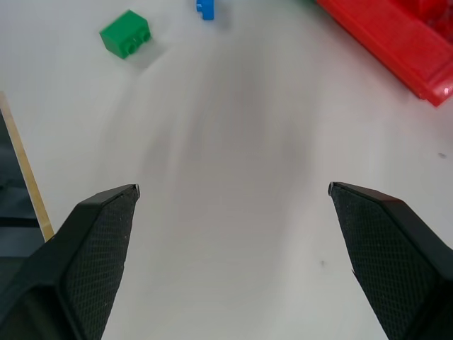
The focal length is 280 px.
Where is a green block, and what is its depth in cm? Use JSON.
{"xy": [125, 33], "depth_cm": 20.2}
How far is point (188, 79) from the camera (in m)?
0.208
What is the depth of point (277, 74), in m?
0.210
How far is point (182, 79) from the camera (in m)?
0.208
